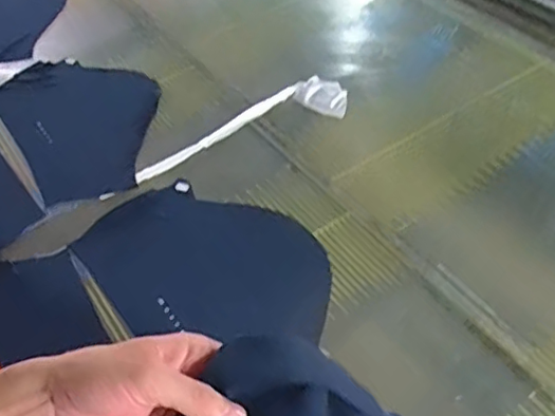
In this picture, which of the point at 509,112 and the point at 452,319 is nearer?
the point at 452,319

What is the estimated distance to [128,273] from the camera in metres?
1.020

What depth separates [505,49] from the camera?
1.270 metres

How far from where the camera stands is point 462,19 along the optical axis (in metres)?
1.360

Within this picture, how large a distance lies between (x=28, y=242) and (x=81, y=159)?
0.565m

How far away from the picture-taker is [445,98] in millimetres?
1187

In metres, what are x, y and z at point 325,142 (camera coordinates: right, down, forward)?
(0.086, -0.119, 1.155)

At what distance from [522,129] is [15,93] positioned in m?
0.997

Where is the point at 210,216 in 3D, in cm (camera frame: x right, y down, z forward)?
(-10.5, 1.4, 99.8)

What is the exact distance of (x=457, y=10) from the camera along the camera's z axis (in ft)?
4.593

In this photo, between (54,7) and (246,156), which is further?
(54,7)

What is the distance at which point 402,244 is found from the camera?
0.927 metres

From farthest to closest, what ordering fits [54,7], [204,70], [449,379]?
[54,7] > [204,70] > [449,379]

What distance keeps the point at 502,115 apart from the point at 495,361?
1.672 ft

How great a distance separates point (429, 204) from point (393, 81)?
1.087 ft

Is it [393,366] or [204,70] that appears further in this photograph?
[204,70]

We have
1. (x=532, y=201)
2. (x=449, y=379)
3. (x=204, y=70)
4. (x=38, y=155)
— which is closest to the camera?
(x=449, y=379)

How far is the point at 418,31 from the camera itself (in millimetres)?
1353

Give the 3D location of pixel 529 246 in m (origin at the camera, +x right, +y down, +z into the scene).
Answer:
(0.363, 0.056, 0.934)

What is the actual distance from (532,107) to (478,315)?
0.478 metres

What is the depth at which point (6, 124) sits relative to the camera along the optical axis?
53.32 inches

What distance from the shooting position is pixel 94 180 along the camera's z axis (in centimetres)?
160.2

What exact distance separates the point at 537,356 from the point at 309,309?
289 millimetres
